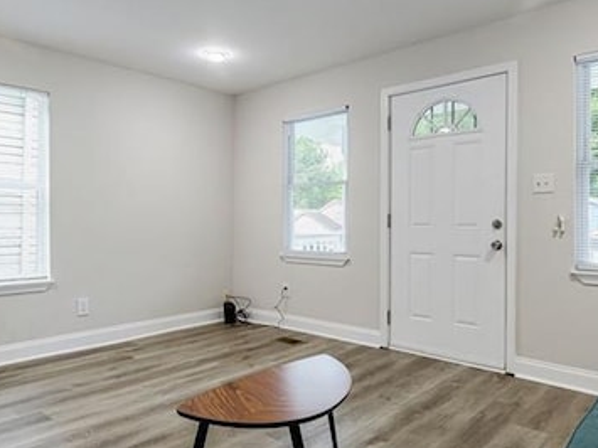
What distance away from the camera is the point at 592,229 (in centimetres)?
304

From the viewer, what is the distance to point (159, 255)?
14.9 feet

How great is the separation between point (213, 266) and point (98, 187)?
4.96ft

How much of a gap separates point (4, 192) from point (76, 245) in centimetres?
68

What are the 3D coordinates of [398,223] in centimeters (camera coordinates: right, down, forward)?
(83, 0, 392)

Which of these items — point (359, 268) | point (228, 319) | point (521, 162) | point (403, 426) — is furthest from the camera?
point (228, 319)

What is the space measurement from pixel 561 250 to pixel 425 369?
1246mm

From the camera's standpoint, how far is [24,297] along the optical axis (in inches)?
142

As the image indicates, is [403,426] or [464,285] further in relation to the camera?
[464,285]

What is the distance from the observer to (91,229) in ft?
13.2

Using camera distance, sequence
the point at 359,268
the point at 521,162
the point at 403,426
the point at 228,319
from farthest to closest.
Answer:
the point at 228,319 > the point at 359,268 > the point at 521,162 > the point at 403,426

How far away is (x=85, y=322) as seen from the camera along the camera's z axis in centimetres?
396

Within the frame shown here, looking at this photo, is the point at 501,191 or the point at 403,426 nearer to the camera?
the point at 403,426

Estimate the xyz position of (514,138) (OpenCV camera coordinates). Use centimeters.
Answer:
(151, -60, 331)

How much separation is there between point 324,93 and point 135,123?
1816 millimetres

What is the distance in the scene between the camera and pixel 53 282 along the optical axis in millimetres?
3760

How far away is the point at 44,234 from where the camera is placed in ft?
12.3

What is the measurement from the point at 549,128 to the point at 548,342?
1440mm

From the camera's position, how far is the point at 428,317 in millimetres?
3731

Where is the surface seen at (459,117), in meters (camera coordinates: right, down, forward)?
(1.23, -0.82, 3.62)

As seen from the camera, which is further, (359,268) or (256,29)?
(359,268)

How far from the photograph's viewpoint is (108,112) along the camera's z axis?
13.7ft

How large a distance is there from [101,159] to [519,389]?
3.76 metres
